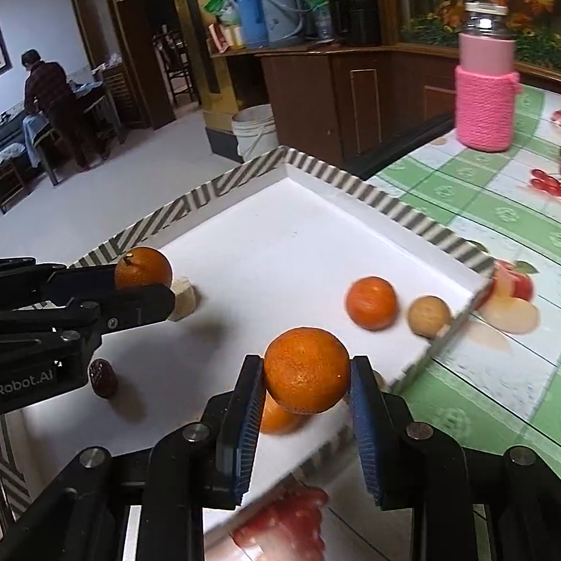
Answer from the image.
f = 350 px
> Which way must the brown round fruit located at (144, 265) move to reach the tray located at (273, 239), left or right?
right
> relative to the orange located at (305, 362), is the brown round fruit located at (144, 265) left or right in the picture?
left
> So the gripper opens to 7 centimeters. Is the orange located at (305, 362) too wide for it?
No.
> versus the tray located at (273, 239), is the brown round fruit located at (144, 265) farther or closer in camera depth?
closer
